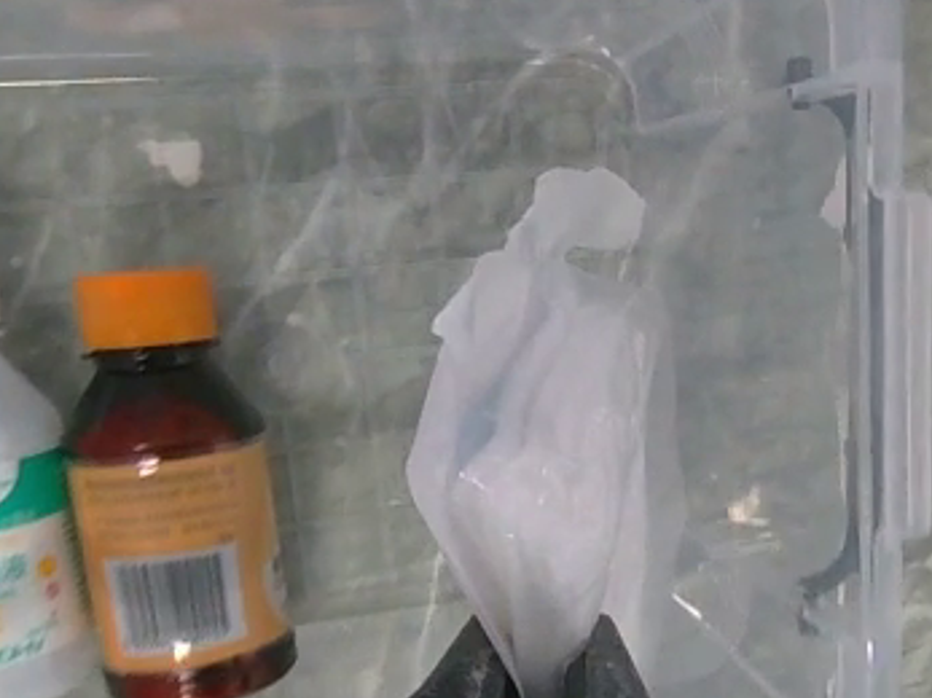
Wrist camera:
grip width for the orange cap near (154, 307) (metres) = 0.016
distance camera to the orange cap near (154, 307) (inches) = 8.9
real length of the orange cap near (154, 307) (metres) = 0.028
